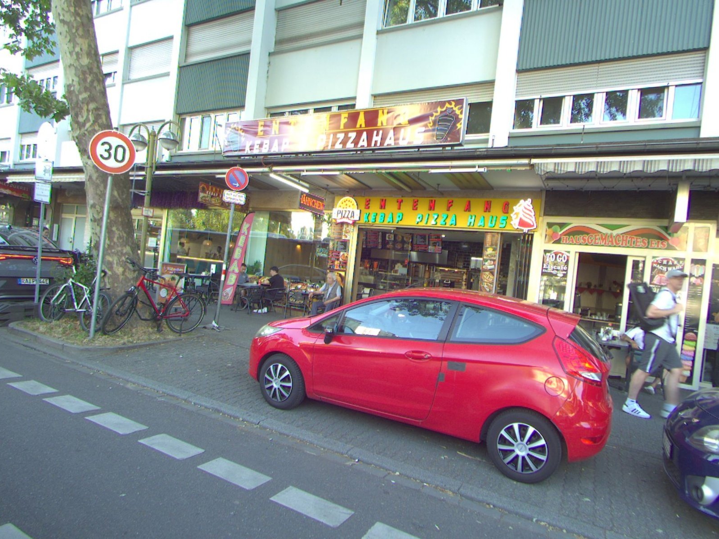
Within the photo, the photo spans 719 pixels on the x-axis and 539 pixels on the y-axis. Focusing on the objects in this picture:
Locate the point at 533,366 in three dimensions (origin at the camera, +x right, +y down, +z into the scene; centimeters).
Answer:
(144, 78, 366)

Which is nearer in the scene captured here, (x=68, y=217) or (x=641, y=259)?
(x=641, y=259)

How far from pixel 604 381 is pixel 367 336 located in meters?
2.15

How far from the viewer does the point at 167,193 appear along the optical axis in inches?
584

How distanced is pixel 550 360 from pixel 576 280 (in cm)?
576

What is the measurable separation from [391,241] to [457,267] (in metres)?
3.02

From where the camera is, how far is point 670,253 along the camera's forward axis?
796cm

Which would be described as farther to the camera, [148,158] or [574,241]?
[148,158]

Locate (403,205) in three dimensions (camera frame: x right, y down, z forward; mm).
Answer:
(1037, -1469, 10559)

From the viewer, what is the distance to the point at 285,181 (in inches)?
432

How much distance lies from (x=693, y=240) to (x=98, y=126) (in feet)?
32.5

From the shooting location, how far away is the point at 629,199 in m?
8.31

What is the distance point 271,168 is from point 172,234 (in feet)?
21.9

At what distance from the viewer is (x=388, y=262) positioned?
1732 cm

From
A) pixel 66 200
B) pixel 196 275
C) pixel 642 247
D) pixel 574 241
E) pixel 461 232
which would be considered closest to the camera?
pixel 642 247

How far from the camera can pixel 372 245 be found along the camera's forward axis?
48.5 feet

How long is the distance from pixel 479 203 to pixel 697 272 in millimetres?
4074

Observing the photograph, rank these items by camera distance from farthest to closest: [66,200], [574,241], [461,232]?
1. [66,200]
2. [461,232]
3. [574,241]

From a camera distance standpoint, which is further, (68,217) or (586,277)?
(68,217)

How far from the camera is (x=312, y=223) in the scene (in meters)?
12.0

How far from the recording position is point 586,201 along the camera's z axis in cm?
866

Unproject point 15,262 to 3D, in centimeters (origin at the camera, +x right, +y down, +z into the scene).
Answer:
(-618, -12, 797)

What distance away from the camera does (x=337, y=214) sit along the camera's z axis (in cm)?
1141
